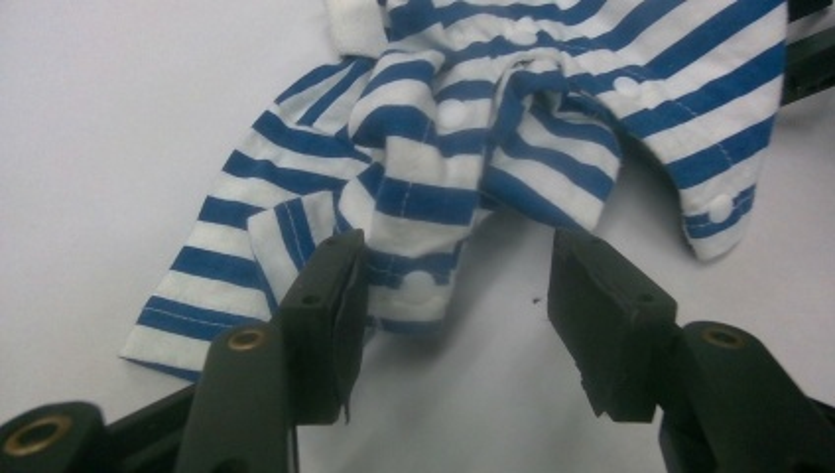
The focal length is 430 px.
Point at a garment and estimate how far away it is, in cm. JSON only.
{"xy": [461, 123], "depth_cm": 11.7}
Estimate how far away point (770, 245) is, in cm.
14.3
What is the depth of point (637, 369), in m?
0.069
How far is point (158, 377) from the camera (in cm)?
12.4
